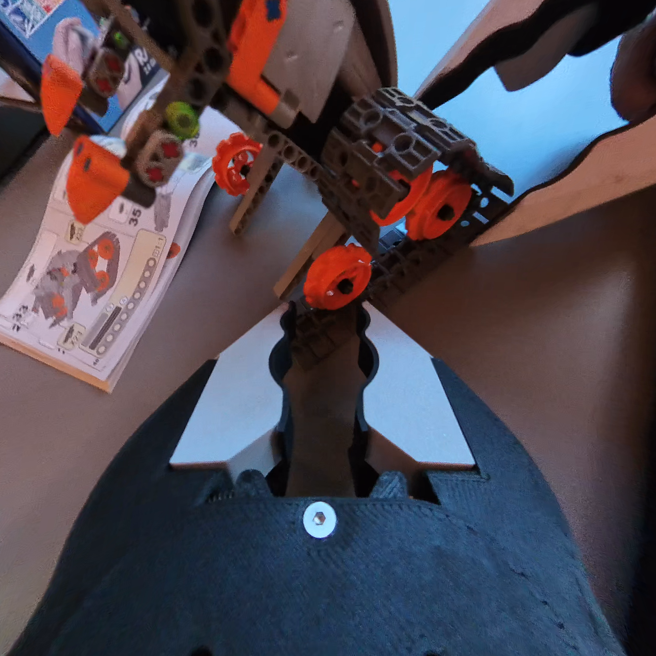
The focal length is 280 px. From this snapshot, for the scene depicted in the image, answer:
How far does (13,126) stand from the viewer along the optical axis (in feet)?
0.954

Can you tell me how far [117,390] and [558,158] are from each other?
0.308 meters

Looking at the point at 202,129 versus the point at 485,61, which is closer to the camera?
the point at 485,61

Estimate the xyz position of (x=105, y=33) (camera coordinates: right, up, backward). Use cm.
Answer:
(-7.8, 10.3, -9.7)

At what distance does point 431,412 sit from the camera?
7.5cm

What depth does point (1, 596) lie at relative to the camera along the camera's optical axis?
0.469ft

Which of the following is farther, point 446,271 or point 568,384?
point 446,271

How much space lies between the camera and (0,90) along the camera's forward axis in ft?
1.028

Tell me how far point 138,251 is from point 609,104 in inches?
12.78

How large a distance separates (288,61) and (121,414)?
191mm

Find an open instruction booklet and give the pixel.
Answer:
(89,284)

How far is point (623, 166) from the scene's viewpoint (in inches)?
3.67

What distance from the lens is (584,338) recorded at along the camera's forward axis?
13.5 centimetres

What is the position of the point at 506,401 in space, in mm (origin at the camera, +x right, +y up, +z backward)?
(86, -35, -132)

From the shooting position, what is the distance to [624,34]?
0.127 metres

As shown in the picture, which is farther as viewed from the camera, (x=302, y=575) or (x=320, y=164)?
(x=320, y=164)

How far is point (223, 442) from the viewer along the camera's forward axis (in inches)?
2.67
